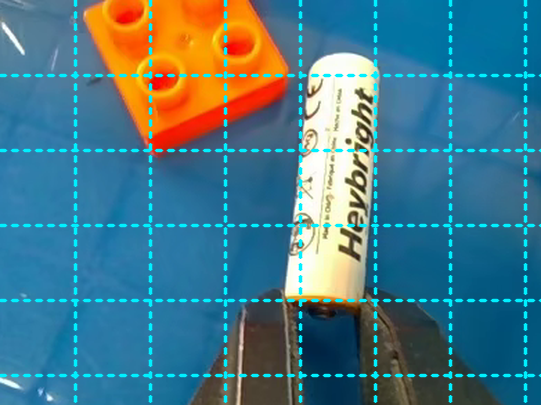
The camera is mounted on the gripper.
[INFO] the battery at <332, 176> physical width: 0.014 metres
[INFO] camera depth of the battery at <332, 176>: 0.100 metres
